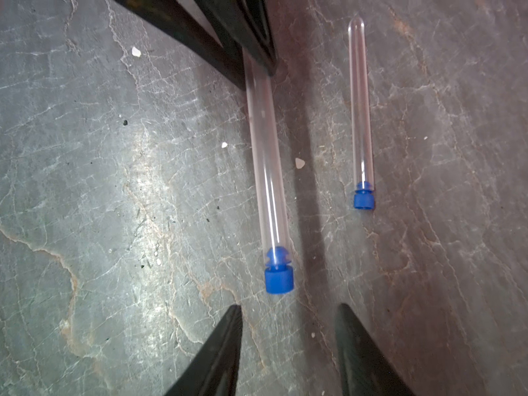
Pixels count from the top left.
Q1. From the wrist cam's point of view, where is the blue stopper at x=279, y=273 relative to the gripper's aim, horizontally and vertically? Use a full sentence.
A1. In its own frame, the gripper should go toward the blue stopper at x=279, y=273 by 0.4 centimetres to the left and 0.4 centimetres up.

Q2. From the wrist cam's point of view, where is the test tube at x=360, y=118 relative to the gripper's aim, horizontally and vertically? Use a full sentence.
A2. In its own frame, the gripper should go toward the test tube at x=360, y=118 by 6.4 centimetres to the right and 5.6 centimetres up.

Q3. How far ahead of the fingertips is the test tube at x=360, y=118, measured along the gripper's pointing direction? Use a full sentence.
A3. Along the gripper's pointing direction, the test tube at x=360, y=118 lies ahead of the fingertips by 14.2 centimetres.

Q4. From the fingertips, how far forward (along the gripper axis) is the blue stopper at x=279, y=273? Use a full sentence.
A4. The approach-axis offset between the TCP and the blue stopper at x=279, y=273 is 2.2 centimetres.

